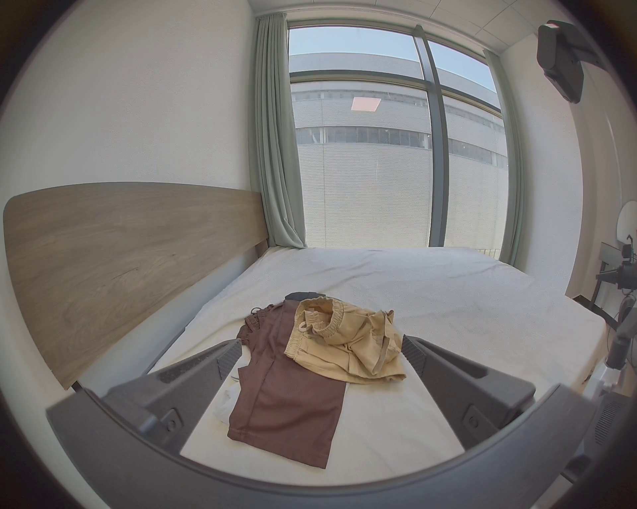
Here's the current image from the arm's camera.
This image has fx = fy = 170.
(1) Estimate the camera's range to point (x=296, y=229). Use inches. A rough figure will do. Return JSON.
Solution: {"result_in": 56}
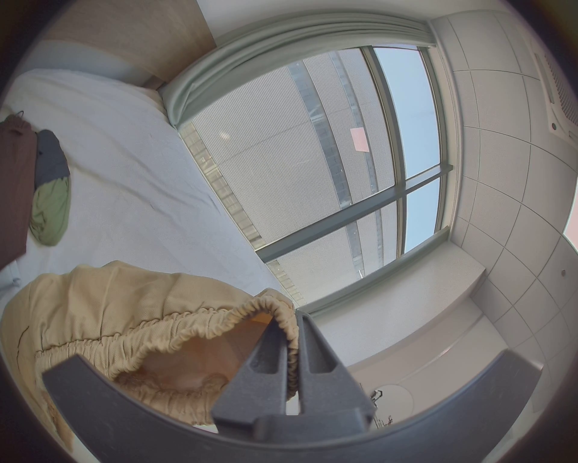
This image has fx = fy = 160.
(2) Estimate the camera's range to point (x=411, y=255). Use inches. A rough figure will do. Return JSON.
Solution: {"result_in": 68}
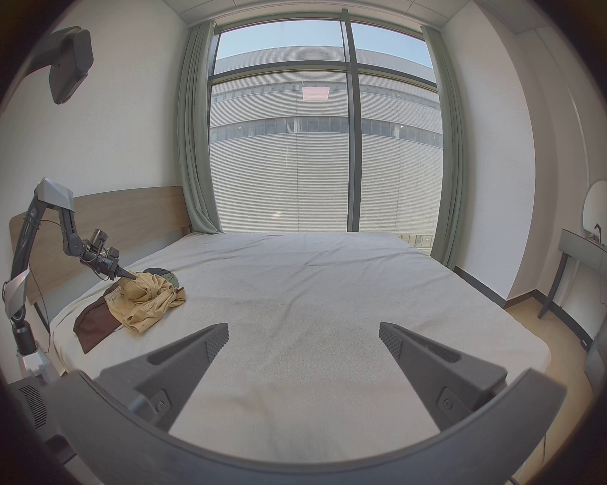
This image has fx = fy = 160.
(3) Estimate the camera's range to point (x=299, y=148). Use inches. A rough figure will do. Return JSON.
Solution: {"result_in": 54}
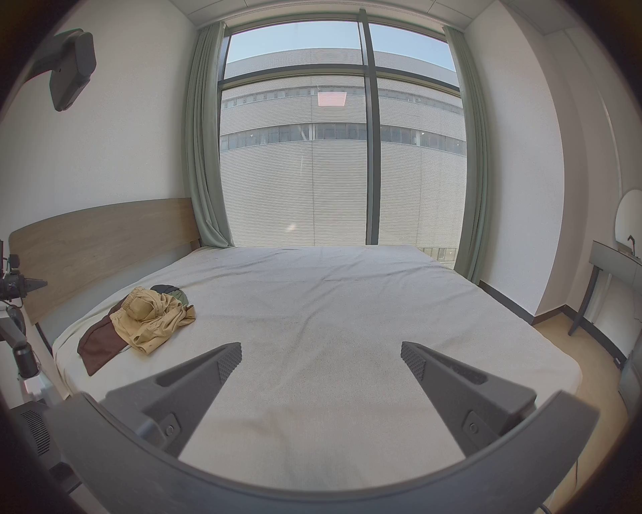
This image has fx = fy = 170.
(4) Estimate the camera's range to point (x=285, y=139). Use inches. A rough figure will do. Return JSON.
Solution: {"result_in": 52}
